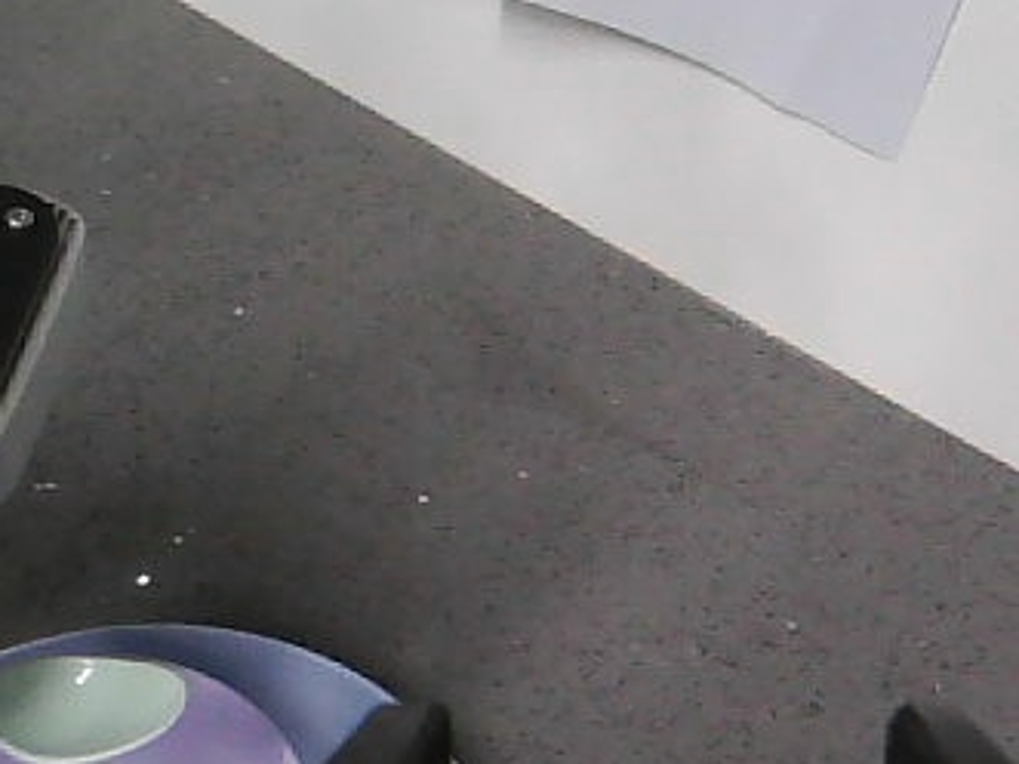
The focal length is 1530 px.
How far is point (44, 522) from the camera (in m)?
0.554
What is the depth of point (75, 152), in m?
0.697
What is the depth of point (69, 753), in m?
0.422
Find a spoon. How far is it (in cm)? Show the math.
Pixel: (50, 713)
Edges: (43, 657), (43, 762)
Span in the image = 762 - 657 = 105 px
Physical span ~ 3.0 cm
Distance = focal length * physical span / span in the image = 1530 * 3.0 / 105 = 43.7 cm
